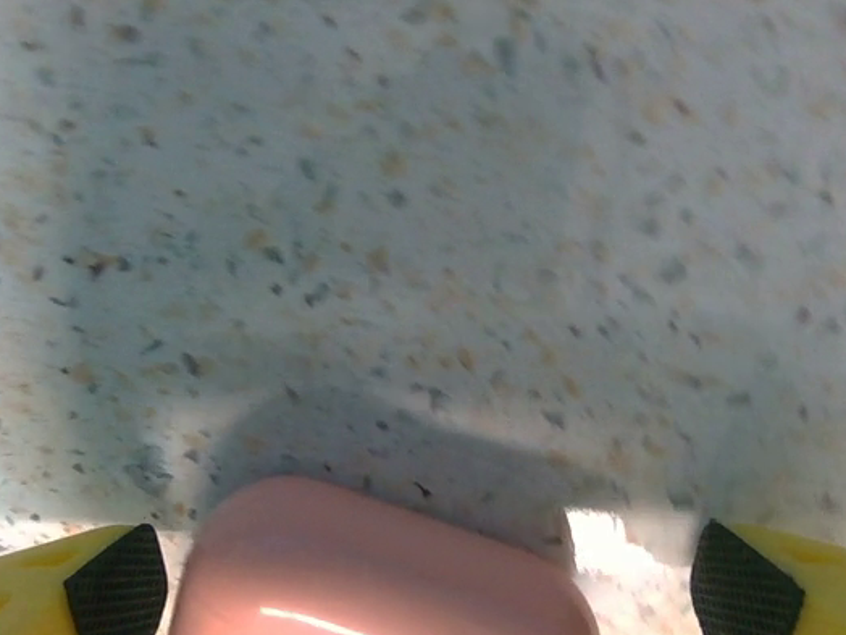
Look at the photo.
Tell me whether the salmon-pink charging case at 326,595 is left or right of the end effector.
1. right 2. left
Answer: 2. left
